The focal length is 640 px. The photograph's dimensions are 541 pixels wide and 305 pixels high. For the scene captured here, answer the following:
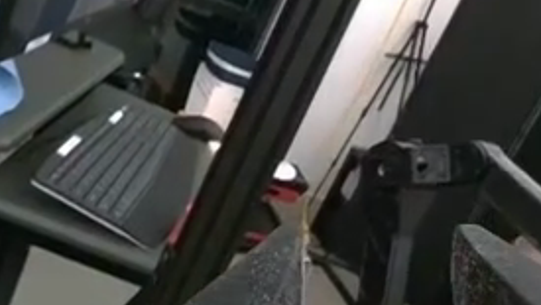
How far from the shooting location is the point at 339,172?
11.499 feet

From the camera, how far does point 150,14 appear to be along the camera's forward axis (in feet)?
11.623

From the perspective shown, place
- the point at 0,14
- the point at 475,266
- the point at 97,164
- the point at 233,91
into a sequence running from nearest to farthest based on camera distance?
the point at 475,266 < the point at 0,14 < the point at 97,164 < the point at 233,91

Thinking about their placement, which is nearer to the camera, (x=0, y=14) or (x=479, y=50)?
(x=0, y=14)

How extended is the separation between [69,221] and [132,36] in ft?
8.992

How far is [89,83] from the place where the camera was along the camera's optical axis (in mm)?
1131

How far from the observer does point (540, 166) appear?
258.4 cm

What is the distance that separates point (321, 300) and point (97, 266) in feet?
7.091

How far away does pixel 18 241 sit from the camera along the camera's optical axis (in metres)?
0.860

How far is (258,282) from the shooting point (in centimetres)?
8.2

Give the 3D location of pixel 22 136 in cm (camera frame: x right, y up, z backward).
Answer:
(-32.6, 2.1, -86.7)

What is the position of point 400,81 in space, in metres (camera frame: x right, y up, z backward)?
(0.707, 0.384, -3.405)

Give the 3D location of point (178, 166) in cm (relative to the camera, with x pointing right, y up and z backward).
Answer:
(-15.9, -2.4, -113.4)

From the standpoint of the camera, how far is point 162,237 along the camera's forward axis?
0.919 m

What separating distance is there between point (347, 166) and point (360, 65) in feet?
1.828

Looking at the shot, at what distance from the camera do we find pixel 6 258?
4.913 feet

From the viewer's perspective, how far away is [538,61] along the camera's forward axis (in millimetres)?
2669

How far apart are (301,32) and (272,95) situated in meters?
0.048

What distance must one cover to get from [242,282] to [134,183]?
92.8 centimetres

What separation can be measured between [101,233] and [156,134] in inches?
13.46

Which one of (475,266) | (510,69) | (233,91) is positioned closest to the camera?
(475,266)

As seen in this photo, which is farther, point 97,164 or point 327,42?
point 97,164

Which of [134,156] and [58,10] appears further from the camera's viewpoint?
[134,156]
